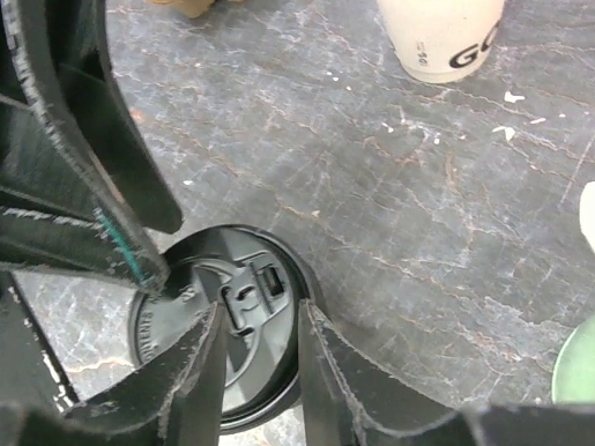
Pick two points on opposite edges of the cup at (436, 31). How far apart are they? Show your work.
Physical size: about 6.4 cm
Opposite edges: (387, 31), (497, 31)
Size in the image = 497 - 387 = 110 px
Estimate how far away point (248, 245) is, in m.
0.213
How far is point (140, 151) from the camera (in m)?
0.236
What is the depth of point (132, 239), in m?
0.191
